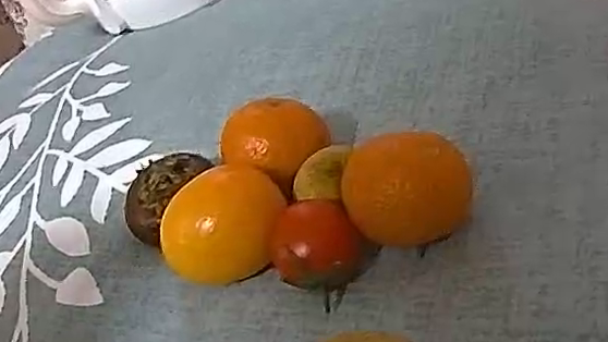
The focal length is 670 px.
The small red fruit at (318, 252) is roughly 1.1in across.
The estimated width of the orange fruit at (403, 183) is 1.5in.
